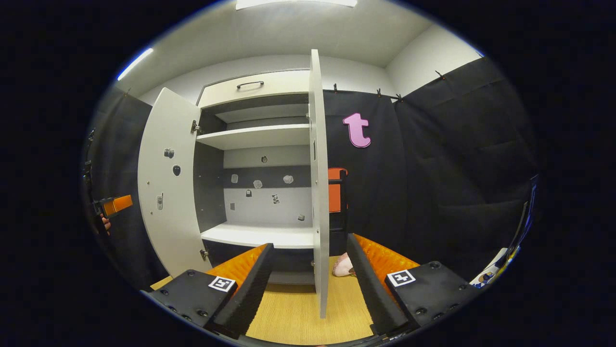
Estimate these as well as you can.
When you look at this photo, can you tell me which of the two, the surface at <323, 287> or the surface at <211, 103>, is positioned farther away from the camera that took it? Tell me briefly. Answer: The surface at <211, 103> is the more distant one.
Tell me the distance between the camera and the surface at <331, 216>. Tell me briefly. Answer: Approximately 101.4 centimetres.
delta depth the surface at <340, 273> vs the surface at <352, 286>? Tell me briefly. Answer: Something like 10.6 centimetres.
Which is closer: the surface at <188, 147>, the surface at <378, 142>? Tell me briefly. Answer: I'd say the surface at <188, 147>.
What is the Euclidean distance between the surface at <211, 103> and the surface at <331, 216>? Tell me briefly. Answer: roughly 102.0 centimetres
